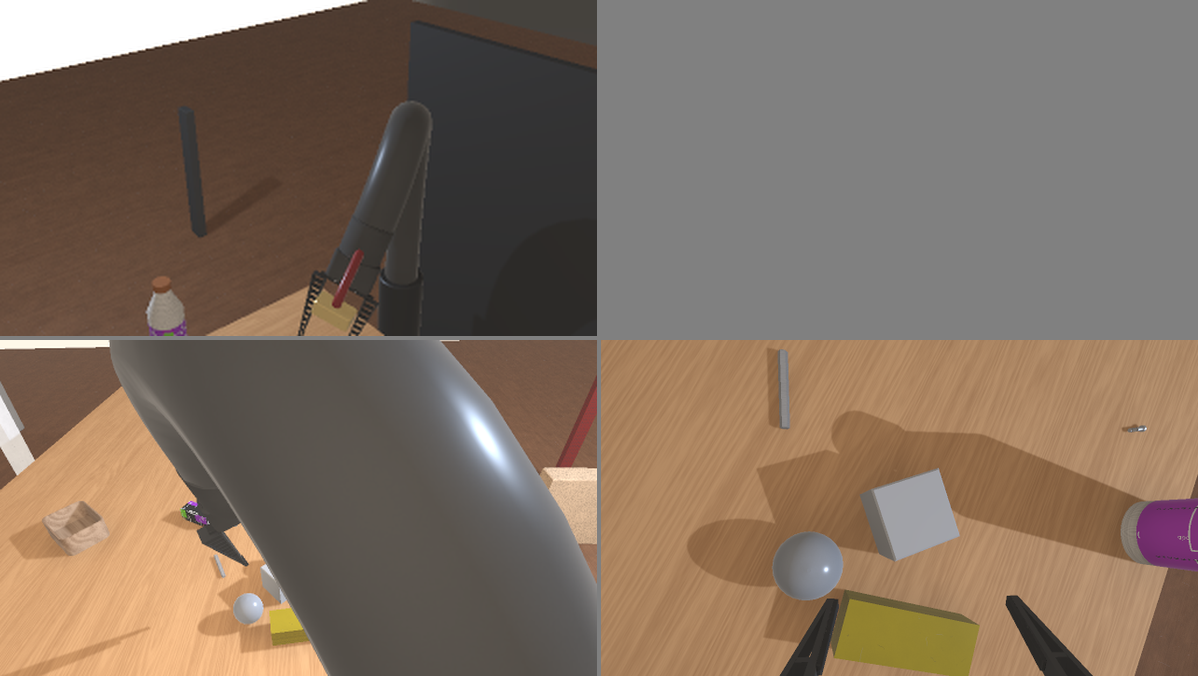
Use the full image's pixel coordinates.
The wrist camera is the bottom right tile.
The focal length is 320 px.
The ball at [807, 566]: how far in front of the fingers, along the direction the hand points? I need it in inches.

2.4

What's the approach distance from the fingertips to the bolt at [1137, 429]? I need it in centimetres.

20.8

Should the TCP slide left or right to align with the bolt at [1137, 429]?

right

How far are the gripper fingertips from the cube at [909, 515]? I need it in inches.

3.3

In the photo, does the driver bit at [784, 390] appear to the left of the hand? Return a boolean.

True

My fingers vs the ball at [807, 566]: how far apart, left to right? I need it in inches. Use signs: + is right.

-2.4

